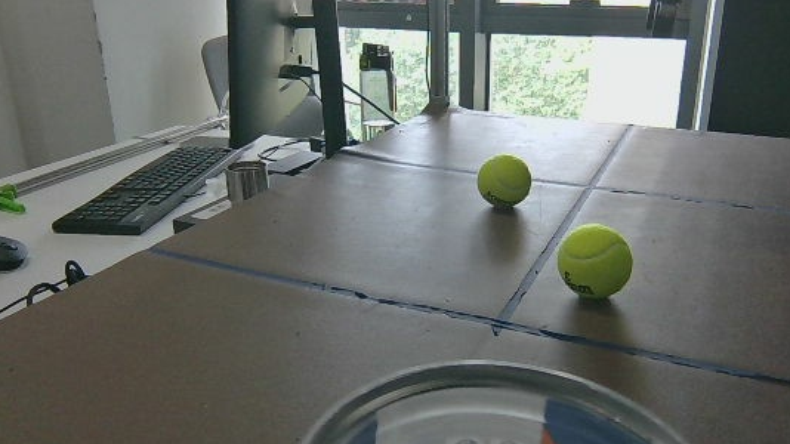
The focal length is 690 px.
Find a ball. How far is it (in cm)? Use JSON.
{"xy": [593, 259], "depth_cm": 60.5}
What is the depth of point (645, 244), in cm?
75.4
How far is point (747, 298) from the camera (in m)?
0.638
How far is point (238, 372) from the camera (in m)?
0.523
